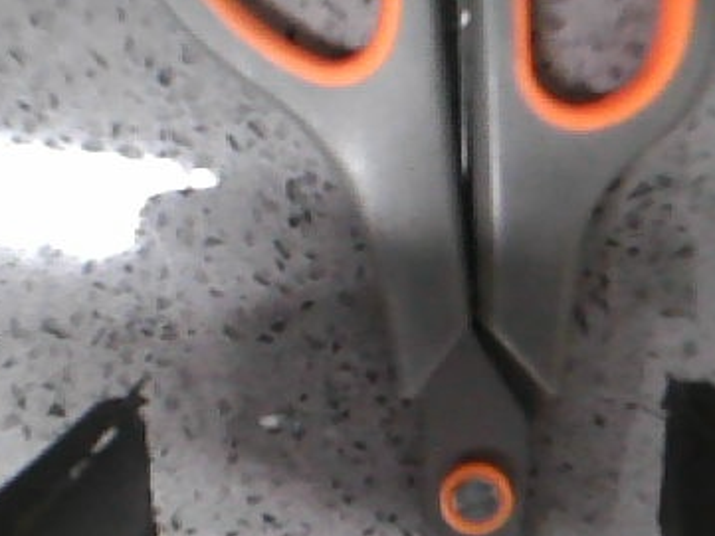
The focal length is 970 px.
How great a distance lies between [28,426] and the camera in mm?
148

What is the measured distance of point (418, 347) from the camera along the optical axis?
0.137 metres

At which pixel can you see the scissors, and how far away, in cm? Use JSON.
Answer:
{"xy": [450, 200], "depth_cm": 13.1}

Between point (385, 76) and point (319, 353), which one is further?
point (319, 353)

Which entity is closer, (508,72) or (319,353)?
(508,72)

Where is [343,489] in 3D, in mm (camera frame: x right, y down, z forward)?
(-2, 34, 151)

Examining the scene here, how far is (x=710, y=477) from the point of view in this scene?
0.310 feet

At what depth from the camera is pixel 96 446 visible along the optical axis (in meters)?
0.102

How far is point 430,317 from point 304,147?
3.0 cm

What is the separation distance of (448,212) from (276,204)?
0.026 m

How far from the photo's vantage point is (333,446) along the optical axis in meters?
0.149

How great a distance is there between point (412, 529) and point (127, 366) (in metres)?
0.050

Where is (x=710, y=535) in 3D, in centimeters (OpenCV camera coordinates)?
(3.3, 2.5, 9.2)

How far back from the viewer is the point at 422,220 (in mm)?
131

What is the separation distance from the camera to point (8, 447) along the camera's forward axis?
5.85 inches

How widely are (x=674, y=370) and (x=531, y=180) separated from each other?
4.1 centimetres

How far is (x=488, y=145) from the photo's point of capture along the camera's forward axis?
0.420 feet
